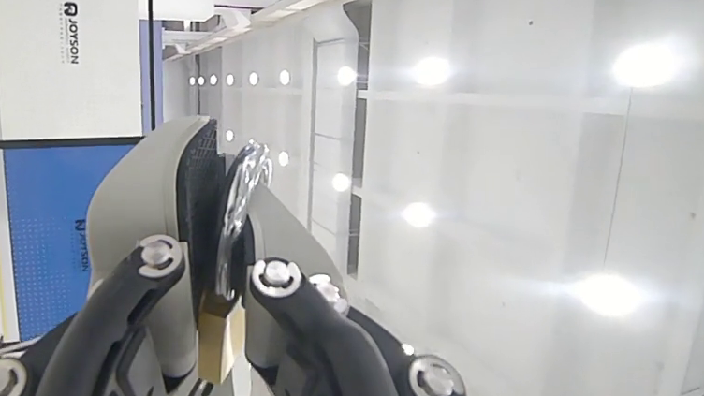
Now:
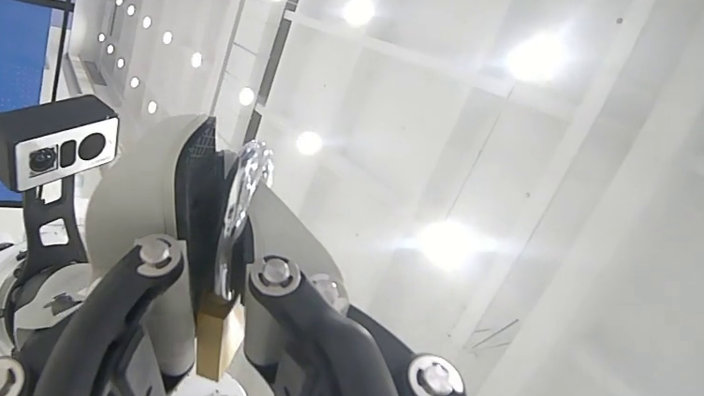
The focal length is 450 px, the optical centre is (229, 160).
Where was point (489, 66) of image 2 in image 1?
[593, 87]
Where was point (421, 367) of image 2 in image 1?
on the gripper
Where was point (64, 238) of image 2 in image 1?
hidden
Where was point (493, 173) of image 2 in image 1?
[642, 200]
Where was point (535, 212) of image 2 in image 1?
out of view
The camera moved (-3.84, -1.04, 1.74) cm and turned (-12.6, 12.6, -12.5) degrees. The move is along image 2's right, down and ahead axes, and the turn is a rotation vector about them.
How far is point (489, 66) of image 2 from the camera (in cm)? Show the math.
Match in image 1: (593, 87)
Lens distortion: too large to triangulate
Depth ≈ 480.2 cm
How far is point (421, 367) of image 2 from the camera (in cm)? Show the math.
Match in image 1: it moves with the camera, so can't triangulate
Depth ≈ 7.6 cm
